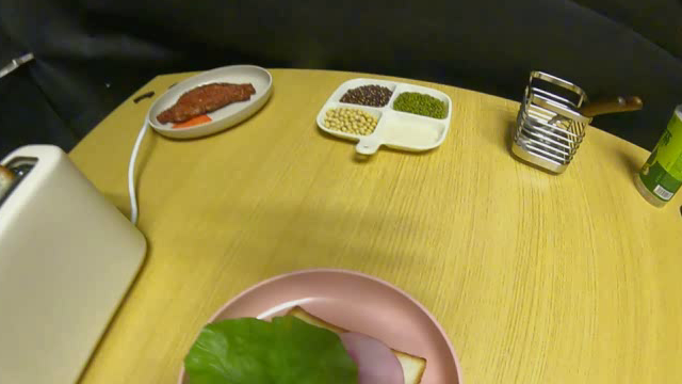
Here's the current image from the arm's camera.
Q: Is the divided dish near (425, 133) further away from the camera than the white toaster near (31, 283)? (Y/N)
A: Y
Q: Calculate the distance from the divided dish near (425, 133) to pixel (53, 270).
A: 415 mm
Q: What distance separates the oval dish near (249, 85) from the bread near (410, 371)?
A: 516 mm
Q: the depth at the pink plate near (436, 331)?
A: 224 mm
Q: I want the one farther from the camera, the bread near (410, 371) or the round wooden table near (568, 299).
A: the round wooden table
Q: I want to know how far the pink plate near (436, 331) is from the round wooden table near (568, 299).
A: 143 mm
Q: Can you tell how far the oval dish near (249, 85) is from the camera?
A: 541 mm
